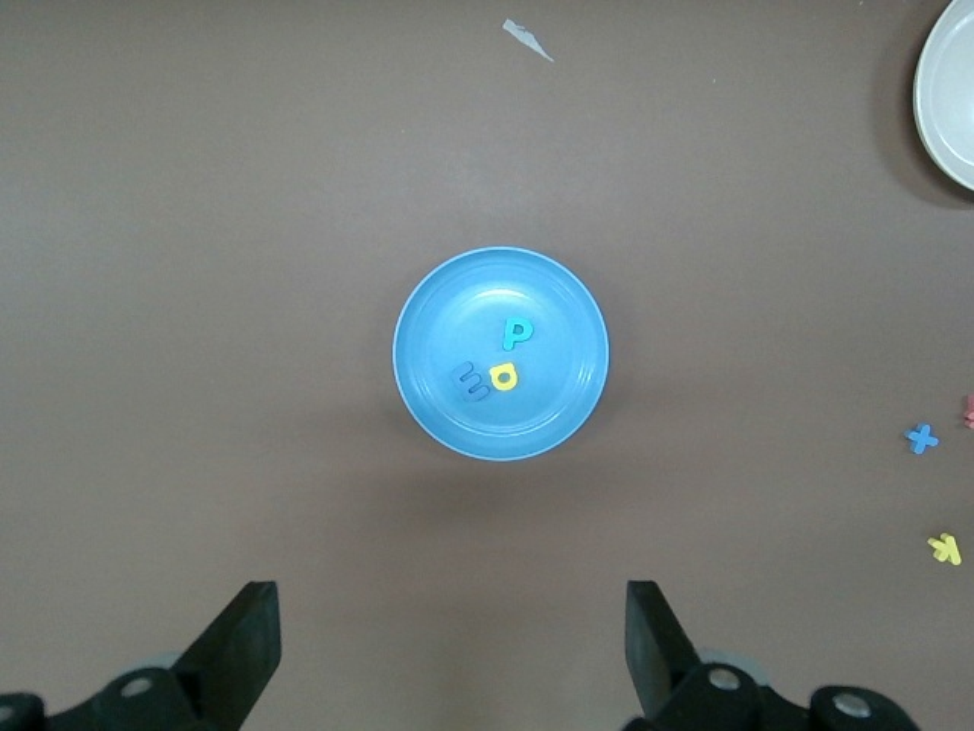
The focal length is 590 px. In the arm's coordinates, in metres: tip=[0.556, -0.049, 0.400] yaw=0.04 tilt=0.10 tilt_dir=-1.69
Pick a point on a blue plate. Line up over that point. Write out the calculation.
Blue plate: at (502, 338)
Going straight down, the gripper lands at: (487, 359)
Offset right in the image: about 0.015 m
Offset up in the image: about 0.019 m
Image right, in the arm's axes = (cos(yaw), sin(yaw)) = (cos(0.04), sin(0.04)) = (0.999, 0.040)
Image up, in the arm's axes = (-sin(yaw), cos(yaw)) = (-0.040, 0.999)
Move = offset right * image right + offset up * image up = 0.015 * (0.999, 0.040) + 0.019 * (-0.040, 0.999) = (0.014, 0.020) m
Goal = tip + move = (0.556, -0.049) + (0.014, 0.020) = (0.570, -0.029) m
Length of the move = sqrt(0.014^2 + 0.020^2) = 0.024 m
Lined up before moving (within 0.02 m)? 0.024 >= 0.02, so no
